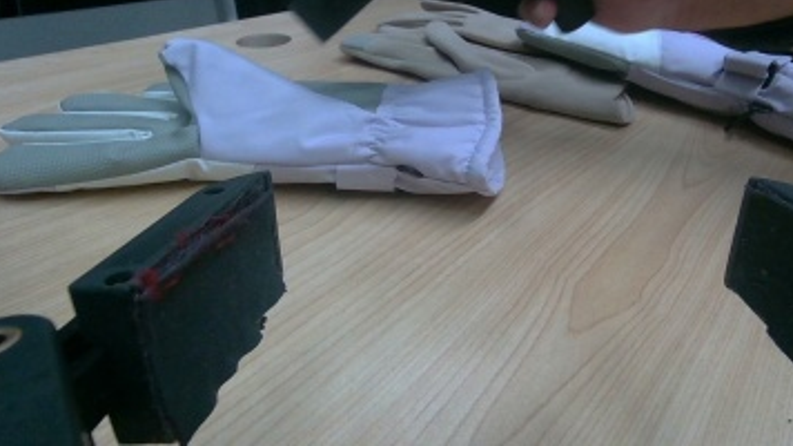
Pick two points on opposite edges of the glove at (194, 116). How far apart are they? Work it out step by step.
Physical size ≈ 24.1 cm
Edges: (28, 116), (500, 118)
Size in pixels = sqrt((500 - 28)^2 + (118 - 116)^2) = 472 px
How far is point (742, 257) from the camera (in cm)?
8.7
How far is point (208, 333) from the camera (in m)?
0.070
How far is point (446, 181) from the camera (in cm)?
21.9
